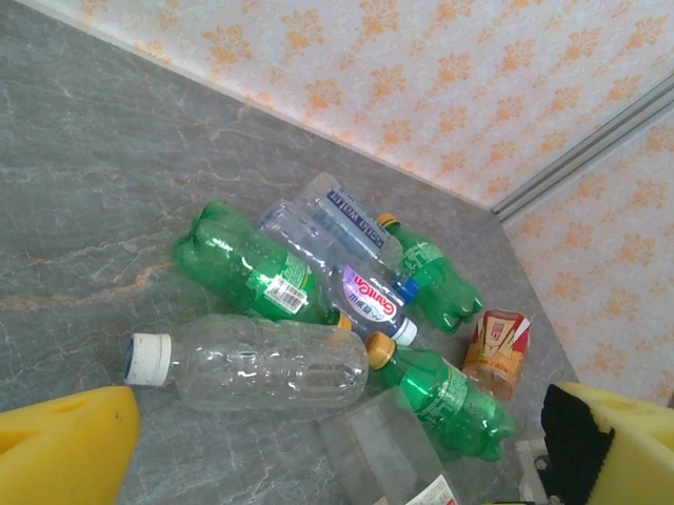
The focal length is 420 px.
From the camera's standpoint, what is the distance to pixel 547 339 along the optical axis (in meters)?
0.65

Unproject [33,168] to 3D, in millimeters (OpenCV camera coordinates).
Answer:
(-221, -63, 304)

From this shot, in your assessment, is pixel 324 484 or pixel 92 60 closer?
pixel 324 484

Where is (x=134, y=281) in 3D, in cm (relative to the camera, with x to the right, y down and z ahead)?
(-14.5, 2.1, 30.2)

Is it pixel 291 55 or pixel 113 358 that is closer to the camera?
pixel 113 358

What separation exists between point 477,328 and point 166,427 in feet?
1.18

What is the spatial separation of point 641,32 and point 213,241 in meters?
0.68

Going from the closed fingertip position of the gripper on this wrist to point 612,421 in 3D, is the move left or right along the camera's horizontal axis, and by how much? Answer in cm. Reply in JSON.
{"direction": "right", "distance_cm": 4.7}

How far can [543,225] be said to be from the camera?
81.0 cm

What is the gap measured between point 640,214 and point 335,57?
1.843 ft

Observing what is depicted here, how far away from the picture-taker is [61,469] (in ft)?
0.24

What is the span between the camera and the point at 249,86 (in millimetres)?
545

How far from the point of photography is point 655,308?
63.9cm

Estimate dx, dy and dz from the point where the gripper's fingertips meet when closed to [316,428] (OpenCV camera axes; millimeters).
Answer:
(-13, 104, 232)

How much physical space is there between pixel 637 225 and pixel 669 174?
91mm

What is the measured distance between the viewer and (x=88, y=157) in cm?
33.7

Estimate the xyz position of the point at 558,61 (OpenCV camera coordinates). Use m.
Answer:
(0.336, -0.284, 0.607)

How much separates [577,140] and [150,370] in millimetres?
807

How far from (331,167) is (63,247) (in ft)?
1.13

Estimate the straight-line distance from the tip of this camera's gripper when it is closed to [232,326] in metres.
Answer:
0.18

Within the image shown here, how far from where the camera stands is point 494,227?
0.78 meters

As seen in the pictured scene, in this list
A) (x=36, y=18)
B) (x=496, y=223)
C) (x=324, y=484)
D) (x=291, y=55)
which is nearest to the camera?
(x=324, y=484)

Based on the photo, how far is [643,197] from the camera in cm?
68.3

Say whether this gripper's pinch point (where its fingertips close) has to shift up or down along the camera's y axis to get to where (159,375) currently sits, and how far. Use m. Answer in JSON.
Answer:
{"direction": "down", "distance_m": 0.038}

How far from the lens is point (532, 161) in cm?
78.0

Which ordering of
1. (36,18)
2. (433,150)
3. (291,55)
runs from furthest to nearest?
(433,150) → (291,55) → (36,18)
